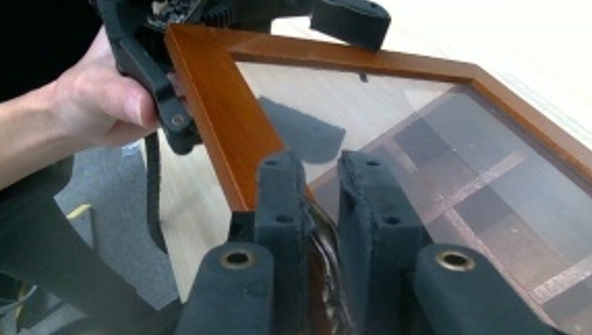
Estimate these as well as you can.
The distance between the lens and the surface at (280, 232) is 3.1 in.
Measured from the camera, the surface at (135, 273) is 60.5 in away.
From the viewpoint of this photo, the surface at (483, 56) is 14.3 in away.
